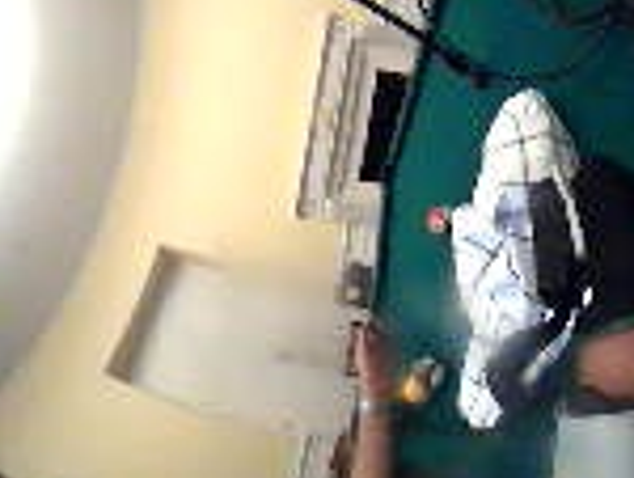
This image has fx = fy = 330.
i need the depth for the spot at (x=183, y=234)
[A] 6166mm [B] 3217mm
B
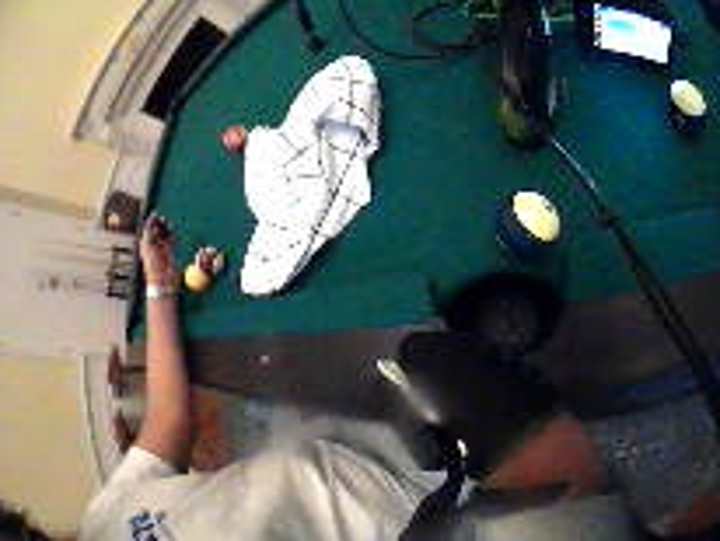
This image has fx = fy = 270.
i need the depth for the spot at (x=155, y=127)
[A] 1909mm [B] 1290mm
A
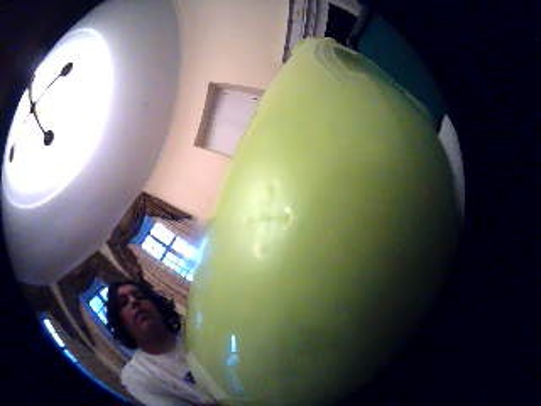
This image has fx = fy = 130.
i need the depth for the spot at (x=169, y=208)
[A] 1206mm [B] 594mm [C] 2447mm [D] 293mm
C
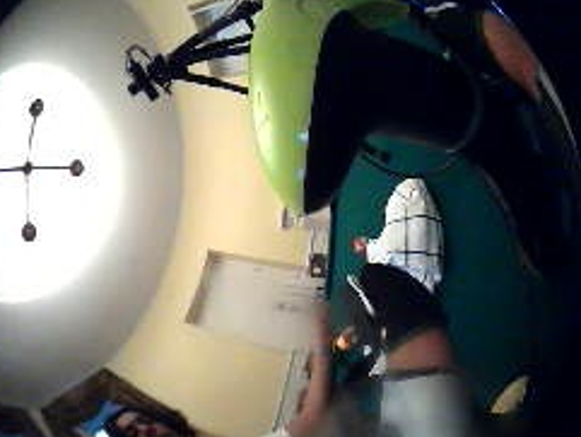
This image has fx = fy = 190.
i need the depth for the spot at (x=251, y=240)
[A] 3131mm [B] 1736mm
A
